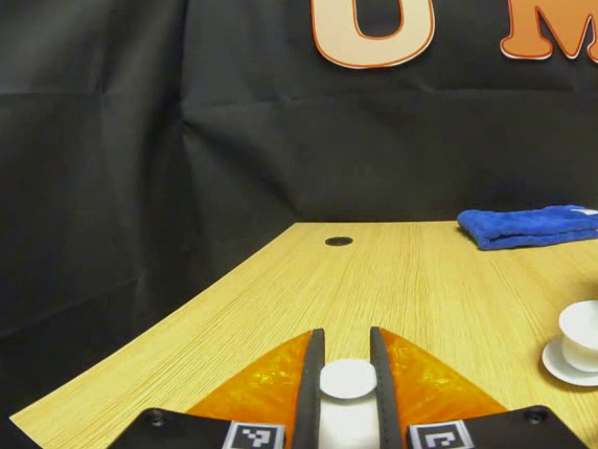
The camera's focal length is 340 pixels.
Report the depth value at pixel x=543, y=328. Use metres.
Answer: 0.270
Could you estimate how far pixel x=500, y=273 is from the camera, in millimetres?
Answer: 420
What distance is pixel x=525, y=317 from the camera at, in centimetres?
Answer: 29.9
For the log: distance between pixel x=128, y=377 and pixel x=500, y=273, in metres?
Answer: 0.490
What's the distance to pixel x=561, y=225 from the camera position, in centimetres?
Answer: 48.0
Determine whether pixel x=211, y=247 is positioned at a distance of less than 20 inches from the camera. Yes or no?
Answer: No
